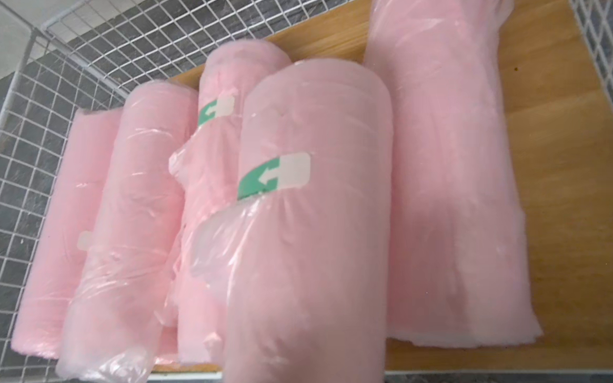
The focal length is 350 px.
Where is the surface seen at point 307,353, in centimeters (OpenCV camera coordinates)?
(0.0, 3.1, 7.2)

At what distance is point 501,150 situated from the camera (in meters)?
0.114

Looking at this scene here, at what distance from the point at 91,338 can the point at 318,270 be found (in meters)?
0.113

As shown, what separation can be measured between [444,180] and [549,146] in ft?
0.190

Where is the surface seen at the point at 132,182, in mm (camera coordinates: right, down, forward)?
(-84, -4, 171)

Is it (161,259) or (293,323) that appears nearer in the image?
(293,323)

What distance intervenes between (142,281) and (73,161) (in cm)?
10.3

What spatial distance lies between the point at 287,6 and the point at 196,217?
6.99 inches

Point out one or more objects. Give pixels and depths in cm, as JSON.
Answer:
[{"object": "teal sticker", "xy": [273, 174], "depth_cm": 8.9}]

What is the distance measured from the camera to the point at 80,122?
224mm

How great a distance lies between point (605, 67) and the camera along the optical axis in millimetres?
137

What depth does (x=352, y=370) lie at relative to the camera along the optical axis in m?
0.073

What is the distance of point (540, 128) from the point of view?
14.3cm

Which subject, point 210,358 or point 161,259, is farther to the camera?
point 161,259

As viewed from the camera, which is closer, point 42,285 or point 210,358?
point 210,358

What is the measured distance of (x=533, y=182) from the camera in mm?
137

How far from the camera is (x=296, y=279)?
0.253 ft

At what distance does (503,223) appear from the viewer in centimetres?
10.6
